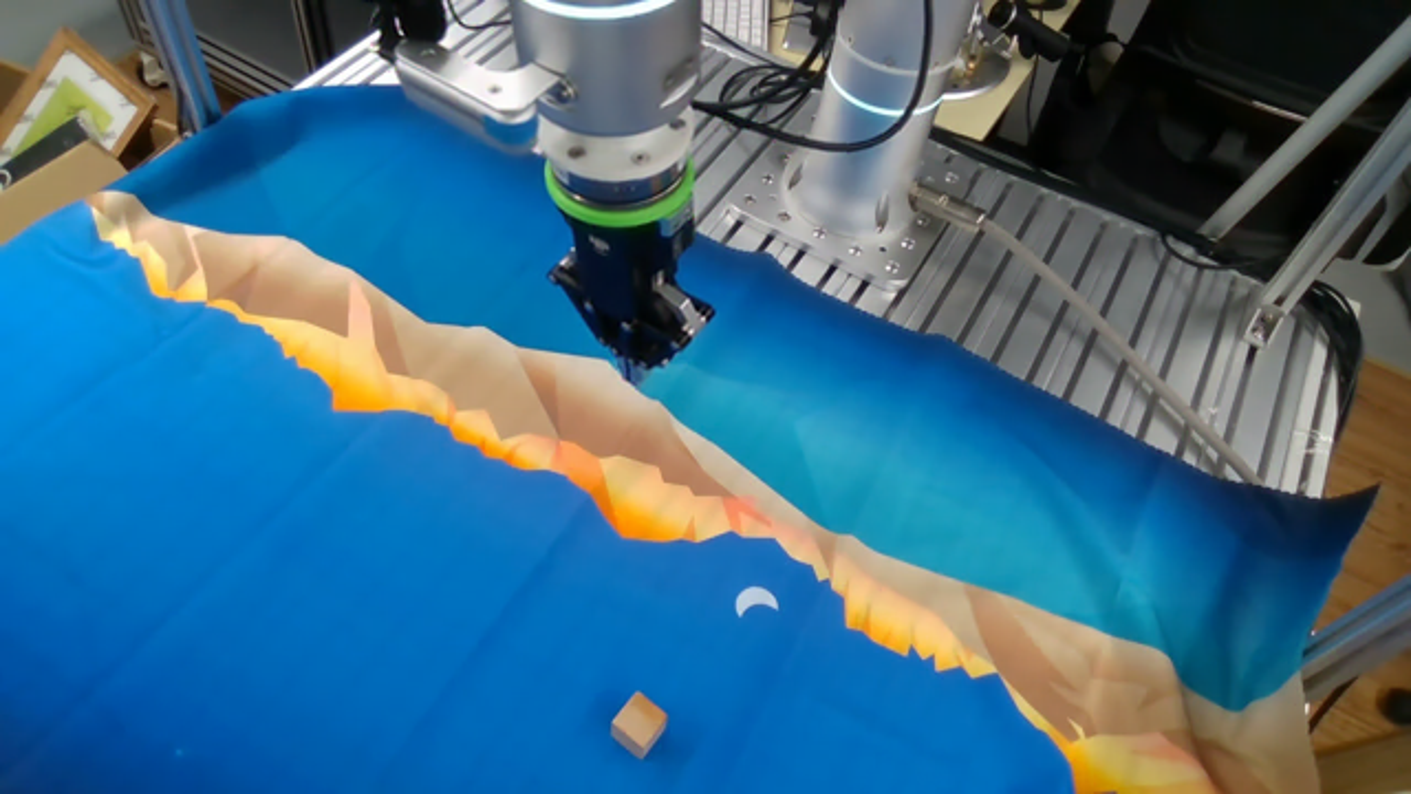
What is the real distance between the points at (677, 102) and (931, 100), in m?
0.572
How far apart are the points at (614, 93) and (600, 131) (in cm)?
2.4
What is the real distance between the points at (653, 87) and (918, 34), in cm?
53.0
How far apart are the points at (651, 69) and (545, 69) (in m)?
0.054
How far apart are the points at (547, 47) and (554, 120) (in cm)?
4.4
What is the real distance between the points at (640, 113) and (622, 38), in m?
0.042
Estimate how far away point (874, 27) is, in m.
0.959
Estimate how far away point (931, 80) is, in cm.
99.7
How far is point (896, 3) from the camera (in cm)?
93.3
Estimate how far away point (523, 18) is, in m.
0.491
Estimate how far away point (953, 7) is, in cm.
93.2
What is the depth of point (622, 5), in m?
0.476
